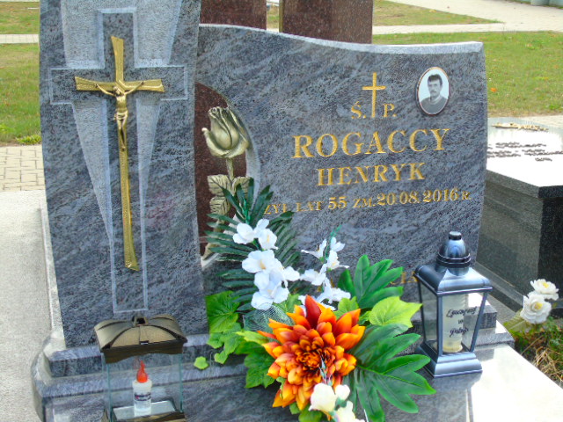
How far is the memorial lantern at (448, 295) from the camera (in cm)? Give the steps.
Edge pixels: (450, 231), (457, 375)
Physical size ≈ 32.0 cm
Size in pixels = sqrt((457 - 450)^2 + (375 - 231)^2) = 144 px
Focal length ≈ 880 px
Depth = focal length * physical size / size in pixels = 880 * 32.0 / 144 = 195.6 cm
